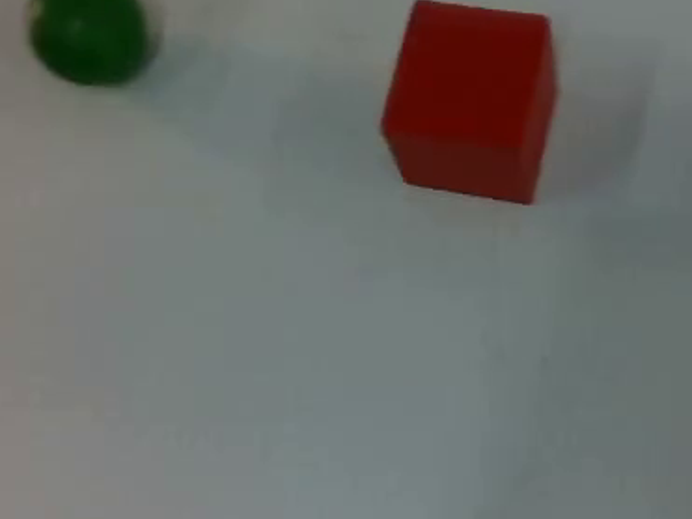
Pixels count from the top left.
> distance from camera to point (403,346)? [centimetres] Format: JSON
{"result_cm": 40.3}
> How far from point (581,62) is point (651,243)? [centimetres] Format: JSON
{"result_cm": 7.9}
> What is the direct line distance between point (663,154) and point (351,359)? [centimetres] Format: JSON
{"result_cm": 13.5}
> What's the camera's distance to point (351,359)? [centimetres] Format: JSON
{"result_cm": 40.5}
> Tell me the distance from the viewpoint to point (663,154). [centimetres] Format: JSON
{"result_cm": 40.8}
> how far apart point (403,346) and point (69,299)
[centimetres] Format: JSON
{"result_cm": 13.0}
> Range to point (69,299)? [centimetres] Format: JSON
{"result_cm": 43.9}
